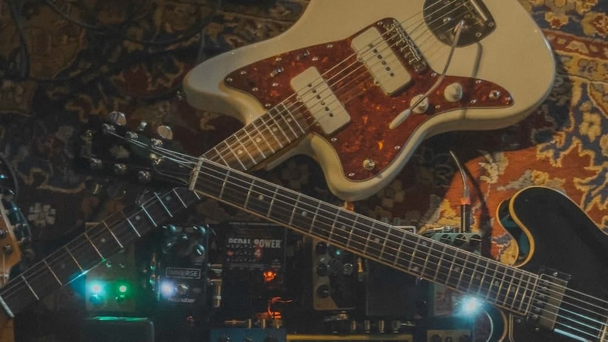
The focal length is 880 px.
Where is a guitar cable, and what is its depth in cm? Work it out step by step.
Position in the image: (463, 197)
Opposite edges: (451, 150), (467, 232)
Apparent span = √((467 − 451)² + (232 − 150)²) = 84 px
Real span ≈ 11.5 cm
Depth = focal length × real span ÷ apparent span = 880 × 11.5 ÷ 84 = 120.5 cm
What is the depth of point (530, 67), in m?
1.188
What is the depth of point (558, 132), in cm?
130.1
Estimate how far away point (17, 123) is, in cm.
124.4
